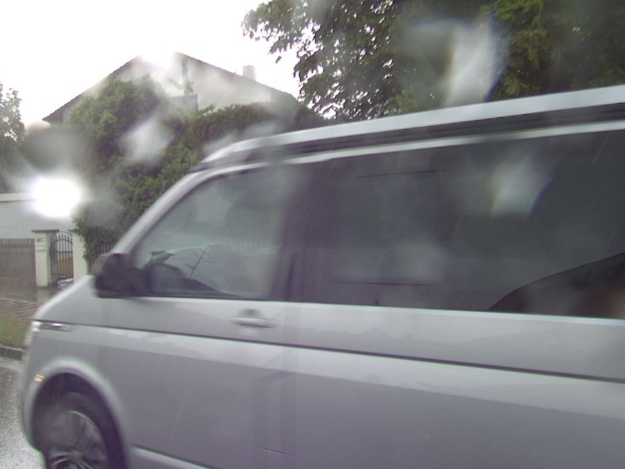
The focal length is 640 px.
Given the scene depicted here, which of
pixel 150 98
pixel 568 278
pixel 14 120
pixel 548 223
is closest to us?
pixel 568 278

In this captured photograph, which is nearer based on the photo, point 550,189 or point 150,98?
point 550,189

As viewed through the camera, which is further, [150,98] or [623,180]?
[150,98]

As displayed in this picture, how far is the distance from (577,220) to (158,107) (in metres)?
12.3

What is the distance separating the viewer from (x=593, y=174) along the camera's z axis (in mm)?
2223

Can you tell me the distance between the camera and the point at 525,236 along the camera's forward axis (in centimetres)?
224

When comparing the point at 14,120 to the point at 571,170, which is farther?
the point at 14,120

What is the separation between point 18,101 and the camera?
99.6ft

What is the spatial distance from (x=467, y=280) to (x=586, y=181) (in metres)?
0.45

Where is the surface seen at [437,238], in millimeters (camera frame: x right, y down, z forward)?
(459, 13, 2583)

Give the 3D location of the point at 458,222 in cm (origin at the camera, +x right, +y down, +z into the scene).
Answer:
(48, -4, 232)

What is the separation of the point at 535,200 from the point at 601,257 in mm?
250

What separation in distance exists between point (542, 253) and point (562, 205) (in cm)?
18

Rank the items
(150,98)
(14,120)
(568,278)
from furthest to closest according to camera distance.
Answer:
(14,120) → (150,98) → (568,278)

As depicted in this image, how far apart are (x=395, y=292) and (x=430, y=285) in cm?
22

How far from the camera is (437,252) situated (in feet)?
7.91

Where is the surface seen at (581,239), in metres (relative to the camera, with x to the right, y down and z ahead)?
(0.78, 0.01, 2.09)

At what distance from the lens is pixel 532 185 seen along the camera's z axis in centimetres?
220

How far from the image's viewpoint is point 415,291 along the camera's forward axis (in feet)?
8.35

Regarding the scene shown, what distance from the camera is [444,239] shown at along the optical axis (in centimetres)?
248

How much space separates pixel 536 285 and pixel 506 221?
8.6 inches

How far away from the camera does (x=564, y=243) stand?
7.06 ft

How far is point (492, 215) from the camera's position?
227 cm
